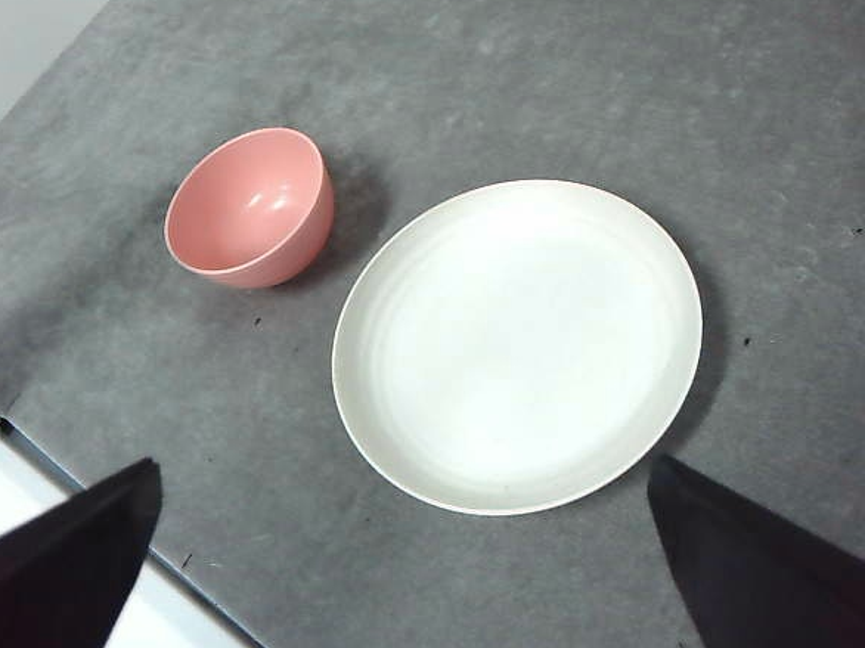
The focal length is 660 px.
How big is the sideways gap from the hand to the plate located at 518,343, and which way?
Answer:
Looks like 0.065 m to the right.
How far is the plate from me, looking through this camera?
Answer:
Approximately 0.377 m.
Determine how far the end effector tips are from the bowl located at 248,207.
Answer:
0.410 m.
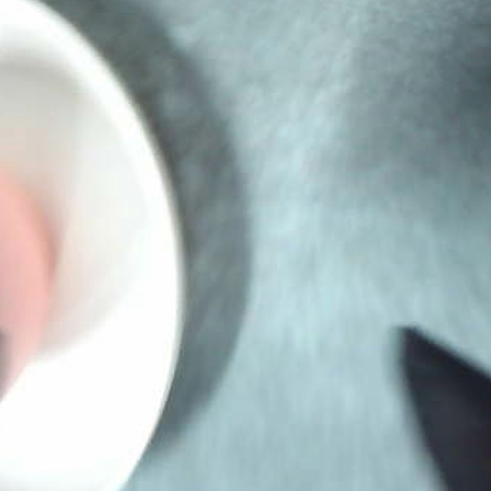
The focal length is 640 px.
How big is the sideways gap from the hand to the plate located at 114,210, and which way?
Answer:
Looks like 0.027 m to the left.
How far is the plate located at 114,210 from me, looking through this camera?
Answer:
Approximately 0.206 m.
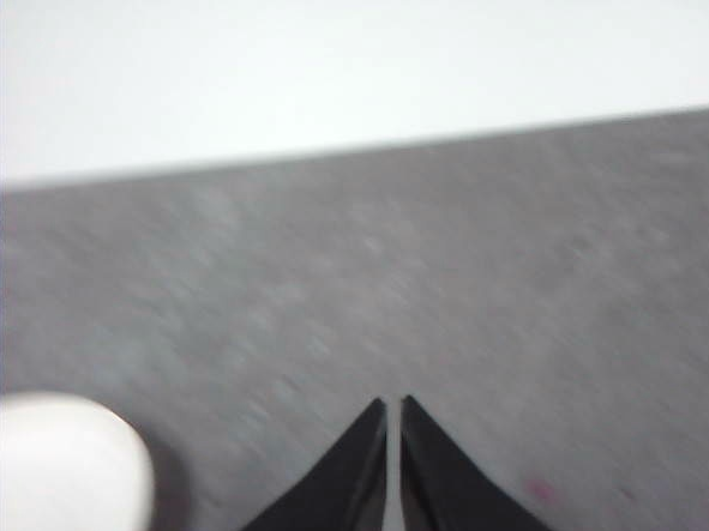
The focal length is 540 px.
How big is the sideways gap from the hand to the white plate located at 64,486, and which way?
Answer:
Looks like 0.172 m to the left.
How far is the white plate located at 64,486 from me, looking through this camera?
Answer:
Approximately 0.285 m.
